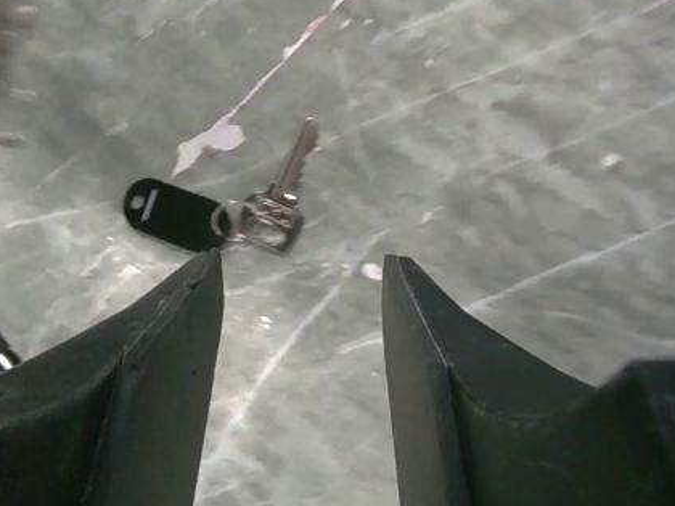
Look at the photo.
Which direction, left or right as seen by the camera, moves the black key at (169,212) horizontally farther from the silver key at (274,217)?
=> left
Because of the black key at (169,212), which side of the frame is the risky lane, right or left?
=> left
